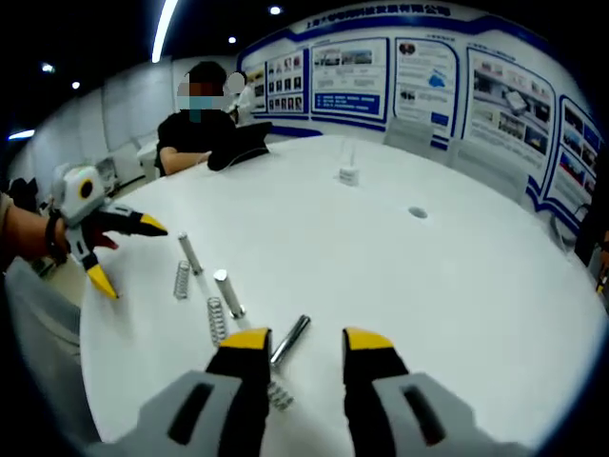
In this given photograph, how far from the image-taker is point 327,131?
2475mm

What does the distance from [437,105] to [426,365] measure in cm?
208.1

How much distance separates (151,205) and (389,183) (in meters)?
0.597

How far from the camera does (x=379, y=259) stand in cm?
24.6

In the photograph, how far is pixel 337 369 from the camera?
0.454ft

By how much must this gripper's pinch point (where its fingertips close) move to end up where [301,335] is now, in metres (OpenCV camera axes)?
(-0.010, 0.030, 0.041)

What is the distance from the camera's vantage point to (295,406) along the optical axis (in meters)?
0.112

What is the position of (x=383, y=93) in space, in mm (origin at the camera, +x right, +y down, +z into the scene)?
(799, -1505, 1638)

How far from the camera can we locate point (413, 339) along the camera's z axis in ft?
0.507

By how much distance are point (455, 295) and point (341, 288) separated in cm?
14.8

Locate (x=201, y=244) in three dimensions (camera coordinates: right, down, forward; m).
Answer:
(-0.158, 0.014, 0.267)

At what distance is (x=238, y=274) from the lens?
0.735ft

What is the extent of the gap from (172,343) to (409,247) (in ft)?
1.051

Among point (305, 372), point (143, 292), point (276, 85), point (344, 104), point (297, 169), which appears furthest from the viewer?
point (276, 85)

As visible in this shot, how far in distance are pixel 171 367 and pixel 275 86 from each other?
3.772m

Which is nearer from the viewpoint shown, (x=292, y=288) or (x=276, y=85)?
(x=292, y=288)

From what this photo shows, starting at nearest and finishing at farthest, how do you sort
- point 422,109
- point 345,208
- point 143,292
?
1. point 143,292
2. point 345,208
3. point 422,109

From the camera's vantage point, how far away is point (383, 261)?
0.243 meters

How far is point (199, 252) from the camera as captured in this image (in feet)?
0.829

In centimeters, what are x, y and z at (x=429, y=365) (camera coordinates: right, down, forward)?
(11.2, 12.0, 13.0)

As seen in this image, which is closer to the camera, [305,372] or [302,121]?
[305,372]

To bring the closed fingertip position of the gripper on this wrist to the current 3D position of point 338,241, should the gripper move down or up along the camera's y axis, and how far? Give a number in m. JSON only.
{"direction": "up", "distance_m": 0.053}

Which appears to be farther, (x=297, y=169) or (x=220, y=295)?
(x=297, y=169)

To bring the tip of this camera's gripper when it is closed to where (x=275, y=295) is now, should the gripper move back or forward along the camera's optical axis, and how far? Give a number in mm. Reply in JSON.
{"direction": "forward", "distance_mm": 77}

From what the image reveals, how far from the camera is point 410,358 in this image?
14.0 cm

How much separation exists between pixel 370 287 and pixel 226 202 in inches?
12.03

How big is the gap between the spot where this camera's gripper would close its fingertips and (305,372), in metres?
0.054
